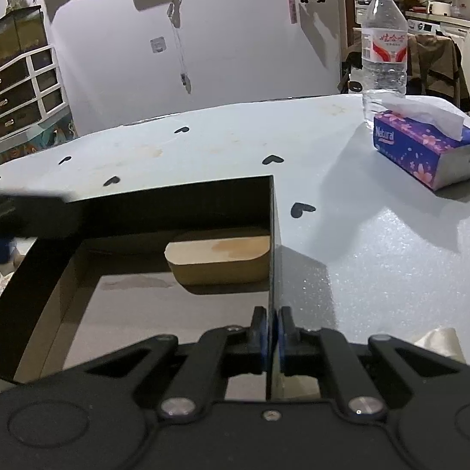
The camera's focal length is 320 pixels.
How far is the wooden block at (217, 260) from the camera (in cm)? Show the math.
Real size ≈ 3.5 cm
Opposite edges: (216, 239), (220, 285)
Size in pixels = √((220 − 216)² + (285 − 239)²) = 46 px
Distance = focal length × real size ÷ size in pixels = 320 × 3.5 ÷ 46 = 24.3 cm
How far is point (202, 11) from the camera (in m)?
0.892
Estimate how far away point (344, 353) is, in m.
0.076
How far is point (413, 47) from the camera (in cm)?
88.3
